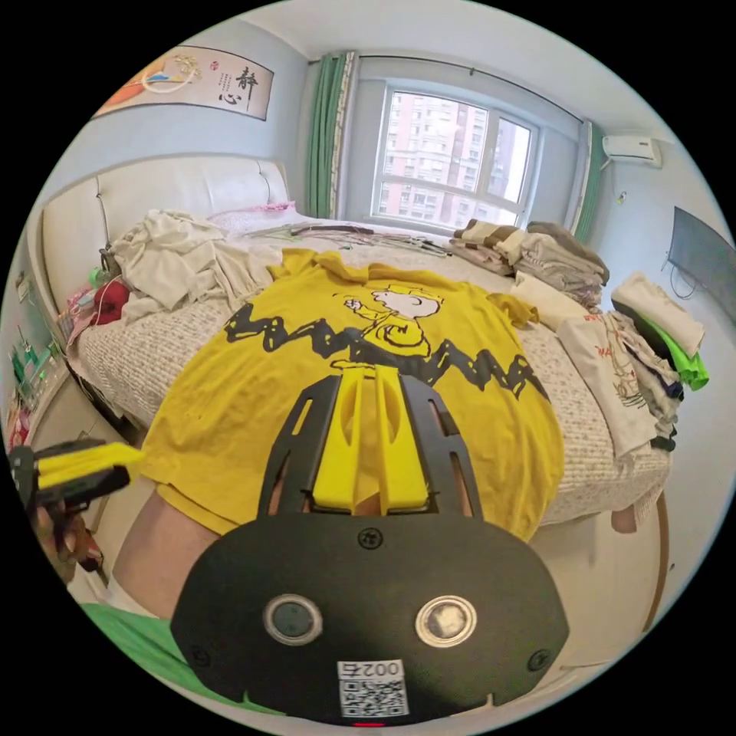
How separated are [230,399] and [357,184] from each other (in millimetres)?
2941

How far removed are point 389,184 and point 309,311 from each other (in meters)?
2.847

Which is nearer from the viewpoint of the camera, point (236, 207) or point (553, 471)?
point (553, 471)

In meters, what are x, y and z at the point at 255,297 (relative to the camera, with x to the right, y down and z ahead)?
(-0.235, -0.158, 0.390)

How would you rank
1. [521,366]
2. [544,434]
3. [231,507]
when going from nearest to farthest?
[231,507] < [544,434] < [521,366]

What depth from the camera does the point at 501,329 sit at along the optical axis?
39.9cm

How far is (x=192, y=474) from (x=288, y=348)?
0.728ft

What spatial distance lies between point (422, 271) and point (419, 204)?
2.578 metres

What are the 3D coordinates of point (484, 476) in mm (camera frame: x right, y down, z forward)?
(139, 124, 222)

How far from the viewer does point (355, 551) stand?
42 mm

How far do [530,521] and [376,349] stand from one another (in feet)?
1.132

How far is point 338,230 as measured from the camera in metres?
1.241

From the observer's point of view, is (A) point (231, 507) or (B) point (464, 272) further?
(B) point (464, 272)

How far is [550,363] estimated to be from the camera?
1.203 ft

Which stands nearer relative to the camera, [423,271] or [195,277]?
[195,277]

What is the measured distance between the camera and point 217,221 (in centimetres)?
92.4

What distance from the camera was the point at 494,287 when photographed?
0.718 metres

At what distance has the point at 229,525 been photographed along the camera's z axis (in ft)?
0.555

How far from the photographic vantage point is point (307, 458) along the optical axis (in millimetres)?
69

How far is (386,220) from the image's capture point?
231.4 cm

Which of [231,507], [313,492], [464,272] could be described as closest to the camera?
[313,492]

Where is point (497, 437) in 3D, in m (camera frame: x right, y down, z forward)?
(0.161, 0.080, 0.238)

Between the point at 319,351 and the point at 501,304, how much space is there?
1.424 ft
